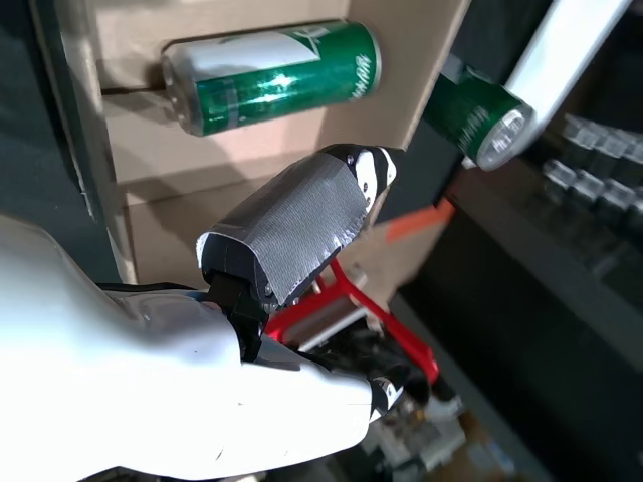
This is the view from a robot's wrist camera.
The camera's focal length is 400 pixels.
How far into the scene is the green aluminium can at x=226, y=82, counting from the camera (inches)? 8.4 inches
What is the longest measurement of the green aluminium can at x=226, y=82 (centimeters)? 13.5 centimeters
